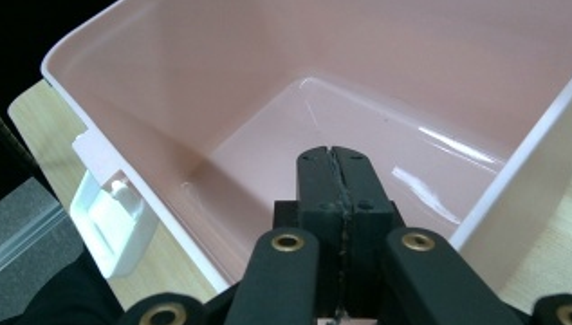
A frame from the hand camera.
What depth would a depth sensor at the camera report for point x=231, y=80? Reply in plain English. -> It's roughly 28.3cm from the lens.
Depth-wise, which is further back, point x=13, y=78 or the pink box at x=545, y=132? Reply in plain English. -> My answer is point x=13, y=78.
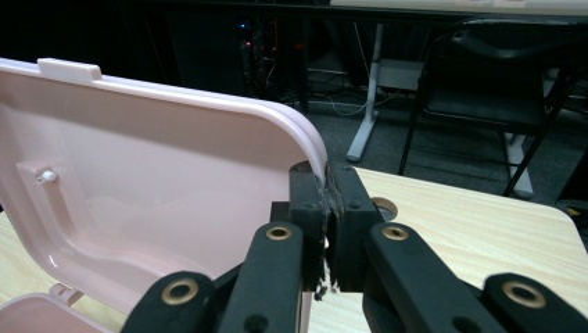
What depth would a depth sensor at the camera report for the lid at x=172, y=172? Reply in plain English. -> It's roughly 17.2cm from the lens.
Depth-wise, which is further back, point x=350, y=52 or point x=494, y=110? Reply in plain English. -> My answer is point x=350, y=52.
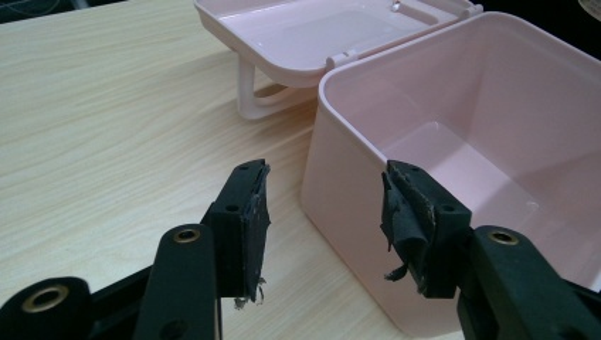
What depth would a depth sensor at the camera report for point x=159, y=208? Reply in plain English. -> It's roughly 25.4cm from the lens.
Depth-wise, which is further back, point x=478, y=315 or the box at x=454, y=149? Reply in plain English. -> My answer is the box at x=454, y=149.
